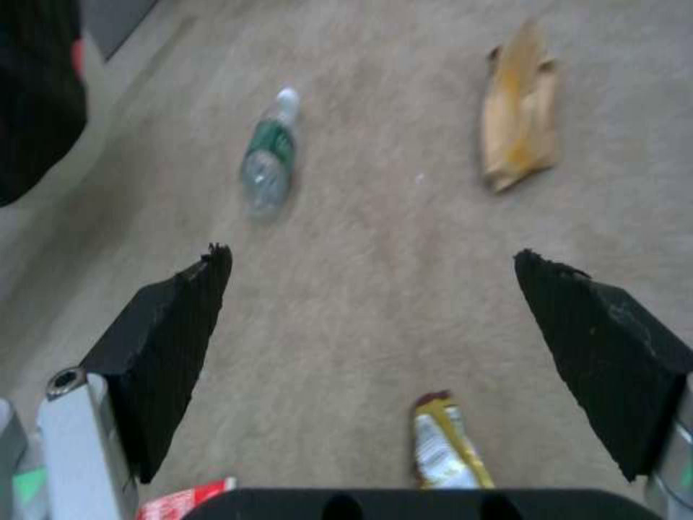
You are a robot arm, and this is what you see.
Would the surface at column 210, row 216 be more than 20 cm from the camera in this shot?
Answer: Yes.
Would the surface at column 26, row 106 be more than 20 cm from the camera in this shot?
Answer: Yes.
Would the surface at column 572, row 211 be more than 80 cm from the camera in this shot?
Answer: No.
Would the surface at column 209, row 175 be more than 25 cm from the camera in this shot?
Answer: Yes.
Would the surface at column 77, row 266 be more than 20 cm from the camera in this shot?
Answer: Yes.
Would the surface at column 645, row 328 be more than 4.6 cm from the camera in this shot?
Answer: Yes.
What depth would a depth sensor at the camera report for the surface at column 624, row 194?
Answer: 37.6 cm.
How far are the surface at column 624, row 194 and the surface at column 26, row 106 from each other?
Answer: 57.7 cm.
